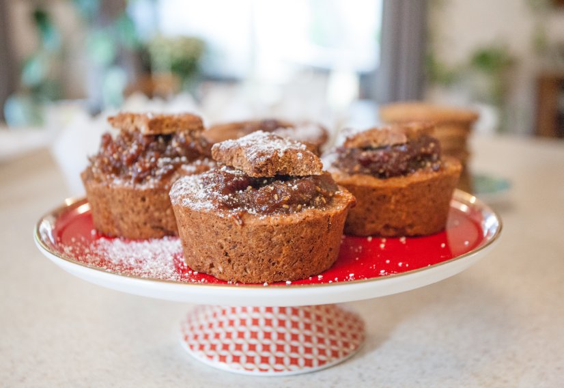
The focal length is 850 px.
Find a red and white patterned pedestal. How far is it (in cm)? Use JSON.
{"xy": [272, 337], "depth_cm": 38.6}
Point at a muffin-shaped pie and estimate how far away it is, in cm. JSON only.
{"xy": [261, 212], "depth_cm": 35.2}
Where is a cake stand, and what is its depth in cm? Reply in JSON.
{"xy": [267, 307], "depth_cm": 37.5}
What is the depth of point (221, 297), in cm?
32.2
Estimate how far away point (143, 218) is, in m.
0.42
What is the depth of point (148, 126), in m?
0.41
